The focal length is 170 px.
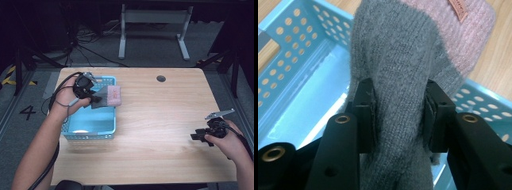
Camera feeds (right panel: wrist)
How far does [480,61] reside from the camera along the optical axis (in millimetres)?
260

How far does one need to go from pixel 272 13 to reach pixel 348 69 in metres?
0.112

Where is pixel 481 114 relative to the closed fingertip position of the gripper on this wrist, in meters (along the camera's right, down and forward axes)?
(0.105, 0.027, 0.087)

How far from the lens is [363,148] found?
0.270 feet

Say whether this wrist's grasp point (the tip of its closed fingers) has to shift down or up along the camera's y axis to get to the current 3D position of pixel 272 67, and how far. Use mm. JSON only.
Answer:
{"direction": "up", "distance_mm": 29}

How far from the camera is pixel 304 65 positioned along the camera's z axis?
256 millimetres

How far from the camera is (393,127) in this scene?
3.28 inches

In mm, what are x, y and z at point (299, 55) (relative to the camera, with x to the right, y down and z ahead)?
(-120, -55, 240)

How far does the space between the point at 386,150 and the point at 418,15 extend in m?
0.067

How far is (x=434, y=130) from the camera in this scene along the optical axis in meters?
0.078

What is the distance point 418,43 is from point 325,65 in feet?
0.699

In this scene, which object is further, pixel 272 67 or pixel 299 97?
pixel 299 97

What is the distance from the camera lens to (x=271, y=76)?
0.712ft

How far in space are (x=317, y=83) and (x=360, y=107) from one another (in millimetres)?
203

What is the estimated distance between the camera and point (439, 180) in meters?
0.216

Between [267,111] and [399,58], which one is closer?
[399,58]

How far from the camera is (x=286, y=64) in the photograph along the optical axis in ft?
0.749

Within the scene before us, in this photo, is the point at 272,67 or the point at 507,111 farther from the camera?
the point at 272,67

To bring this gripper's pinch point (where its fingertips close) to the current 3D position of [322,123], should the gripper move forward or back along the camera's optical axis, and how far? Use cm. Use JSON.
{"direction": "forward", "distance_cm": 13.4}

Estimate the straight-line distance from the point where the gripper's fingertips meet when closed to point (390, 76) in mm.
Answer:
27

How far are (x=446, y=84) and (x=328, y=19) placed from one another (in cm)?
16.9

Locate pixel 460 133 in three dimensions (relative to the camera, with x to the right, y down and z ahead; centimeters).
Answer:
(2.9, 1.5, 6.7)

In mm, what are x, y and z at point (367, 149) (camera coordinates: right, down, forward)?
(-8, 26, 83)

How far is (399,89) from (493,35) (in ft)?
0.877

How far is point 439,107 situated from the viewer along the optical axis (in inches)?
2.96

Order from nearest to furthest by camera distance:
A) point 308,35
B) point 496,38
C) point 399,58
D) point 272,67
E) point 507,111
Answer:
1. point 399,58
2. point 507,111
3. point 272,67
4. point 308,35
5. point 496,38

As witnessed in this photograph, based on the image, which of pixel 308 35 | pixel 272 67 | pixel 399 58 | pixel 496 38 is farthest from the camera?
pixel 496 38
